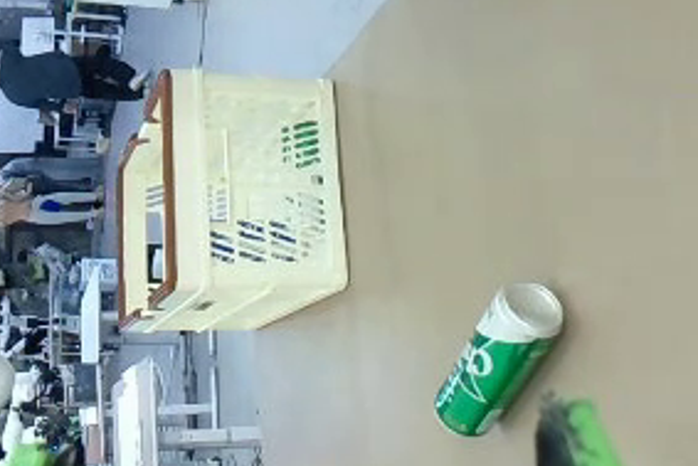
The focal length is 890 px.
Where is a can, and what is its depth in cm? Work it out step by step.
Position in the image: (521, 324)
Opposite edges: (469, 342), (529, 377)
Size in pixels = sqrt((529 - 469)^2 + (377 - 342)^2) = 69 px
Real size: about 4.9 cm
Distance = focal length * real size / size in pixels = 890 * 4.9 / 69 = 63.2 cm
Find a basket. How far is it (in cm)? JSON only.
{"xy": [230, 183], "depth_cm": 95.9}
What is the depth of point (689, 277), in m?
0.493
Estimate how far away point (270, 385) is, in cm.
123.9
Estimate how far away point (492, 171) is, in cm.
70.9
